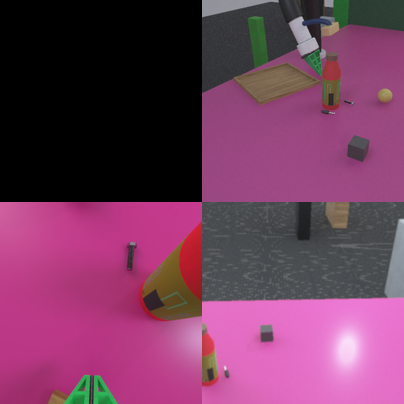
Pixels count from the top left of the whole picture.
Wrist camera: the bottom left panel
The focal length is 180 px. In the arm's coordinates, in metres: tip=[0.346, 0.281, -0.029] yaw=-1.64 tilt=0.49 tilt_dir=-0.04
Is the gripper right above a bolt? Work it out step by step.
Bolt: pixel (131, 254)
Spot straight below the gripper: (93, 364)
Gap right in the image ≈ 0.034 m
Gap up in the image ≈ 0.111 m
Image right, in the arm's axes = (cos(yaw), sin(yaw)) = (cos(-1.64), sin(-1.64)) = (-0.069, -0.998)
Image up, in the arm's axes = (-sin(yaw), cos(yaw)) = (0.998, -0.069)
Move = gap right × image right + gap up × image up = 0.034 × (-0.069, -0.998) + 0.111 × (0.998, -0.069) = (0.108, -0.042) m
New position = tip + move = (0.346, 0.281) + (0.108, -0.042) = (0.454, 0.239) m
Distance to move = √(0.108² + (-0.042)²) = 0.116 m
Lined up (within 0.02 m)? 0.116 ≥ 0.02, so no
